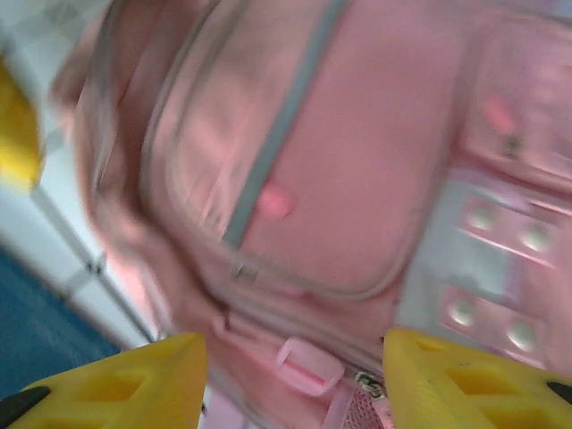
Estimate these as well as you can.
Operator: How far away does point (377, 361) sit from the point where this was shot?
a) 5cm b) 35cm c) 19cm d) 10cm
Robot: c
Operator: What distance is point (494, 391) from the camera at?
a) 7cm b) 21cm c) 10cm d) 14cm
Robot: a
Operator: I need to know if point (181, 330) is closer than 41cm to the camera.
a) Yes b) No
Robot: a
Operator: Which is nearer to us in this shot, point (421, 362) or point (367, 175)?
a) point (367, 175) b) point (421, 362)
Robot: b
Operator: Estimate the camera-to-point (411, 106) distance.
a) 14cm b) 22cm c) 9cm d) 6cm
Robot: b
